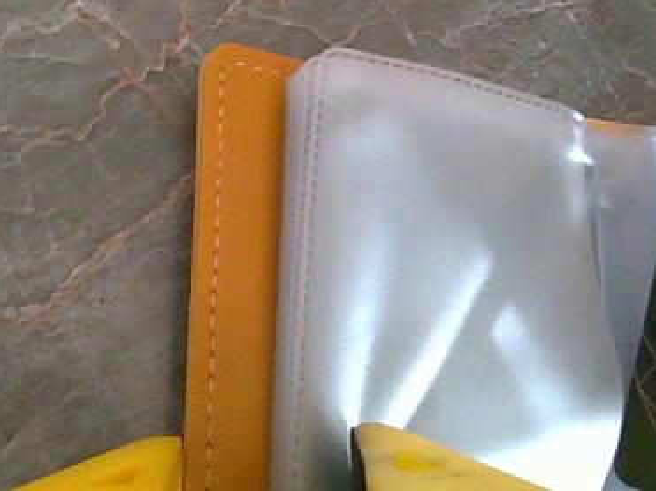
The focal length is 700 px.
> Give me the range from the camera to pixel <317, 200>.
105 mm.
> Give me the range from the camera to pixel <296, 110>.
108 mm.
> Give me the range from the camera to pixel <359, 45>.
128 mm.
> Give me the range from the camera to pixel <358, 15>.
129 mm.
> Give me the range from the camera to pixel <333, 468>.
100 mm.
> Give me the range from the camera to pixel <174, 27>.
113 mm.
